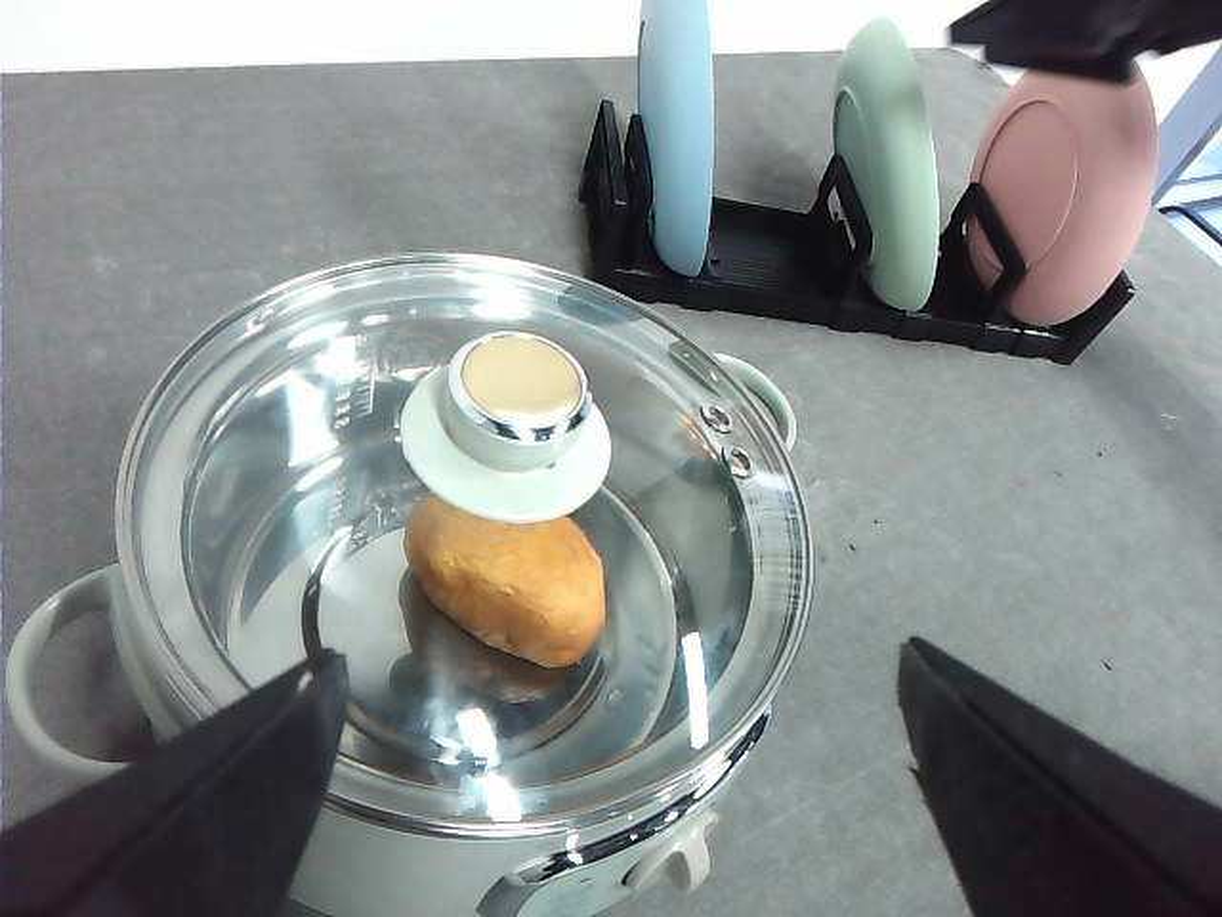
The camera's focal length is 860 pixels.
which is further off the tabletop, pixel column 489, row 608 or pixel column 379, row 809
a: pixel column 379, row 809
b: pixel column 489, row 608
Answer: a
